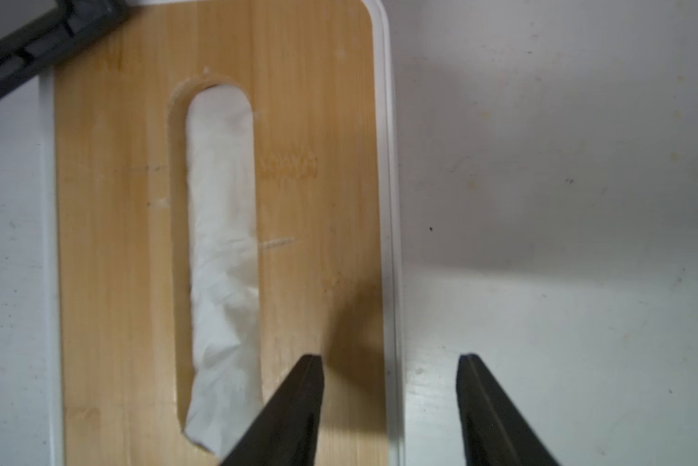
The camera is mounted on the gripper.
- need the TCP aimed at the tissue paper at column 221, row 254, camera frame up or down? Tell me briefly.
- I'd say up.
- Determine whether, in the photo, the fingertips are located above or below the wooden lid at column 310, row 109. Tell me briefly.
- In the photo, the fingertips are below the wooden lid at column 310, row 109.
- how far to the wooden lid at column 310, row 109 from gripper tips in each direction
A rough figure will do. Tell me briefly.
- Travel 3 centimeters to the left, 6 centimeters up and 4 centimeters forward.
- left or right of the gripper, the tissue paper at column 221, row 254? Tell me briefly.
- Left, that's it.
